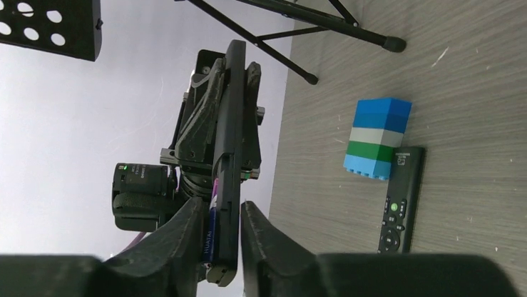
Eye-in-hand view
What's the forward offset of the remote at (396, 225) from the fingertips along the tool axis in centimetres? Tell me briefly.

The remote: 9.9 cm.

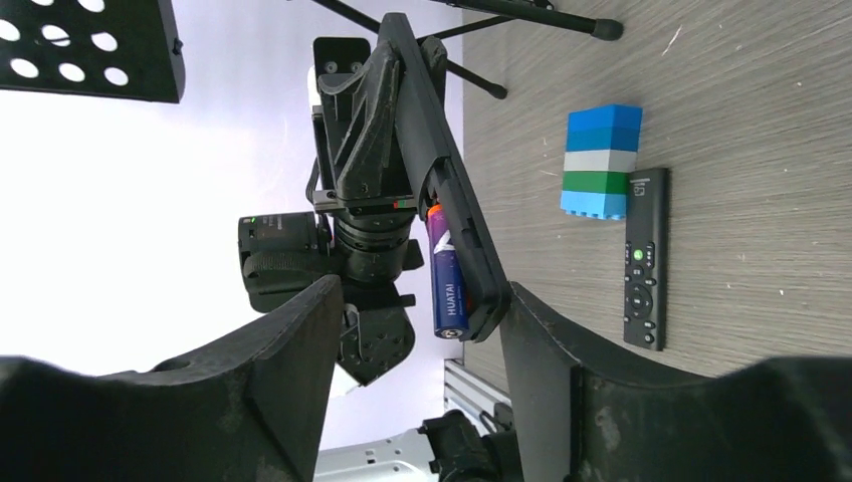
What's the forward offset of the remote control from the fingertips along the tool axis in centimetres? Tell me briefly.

The remote control: 14.8 cm.

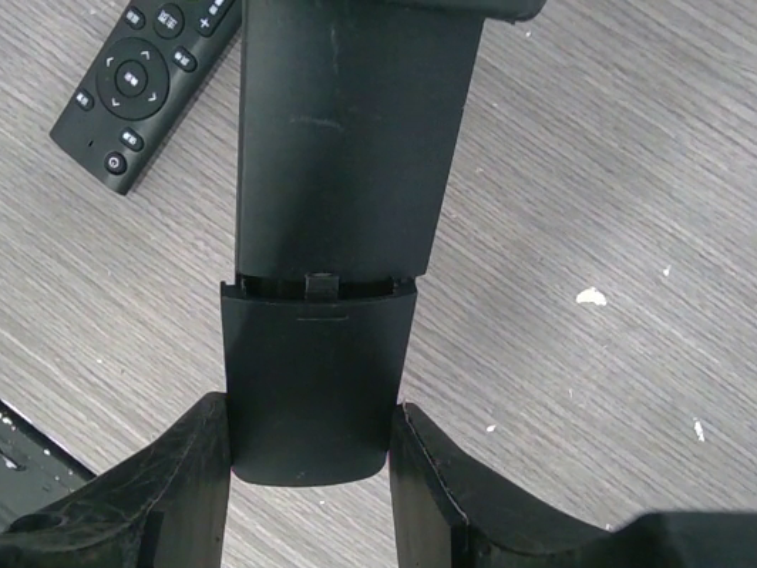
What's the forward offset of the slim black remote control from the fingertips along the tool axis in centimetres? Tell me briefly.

The slim black remote control: 14.5 cm.

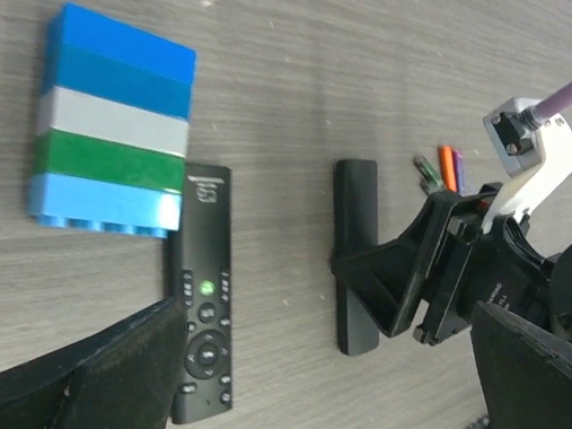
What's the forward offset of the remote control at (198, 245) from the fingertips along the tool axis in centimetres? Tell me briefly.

The remote control: 10.1 cm.

